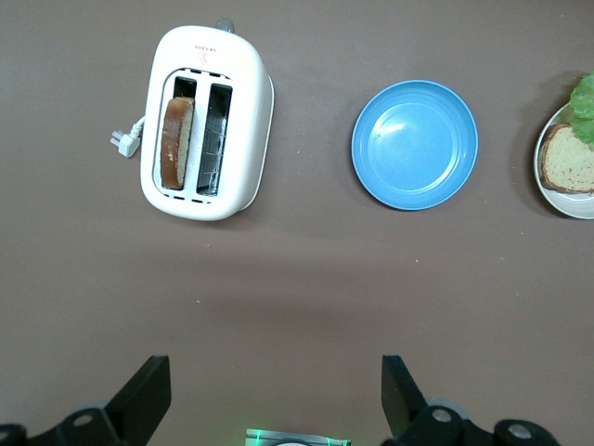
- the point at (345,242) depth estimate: 60.8 cm
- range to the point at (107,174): 58.5 cm
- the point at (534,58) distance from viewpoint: 56.3 cm
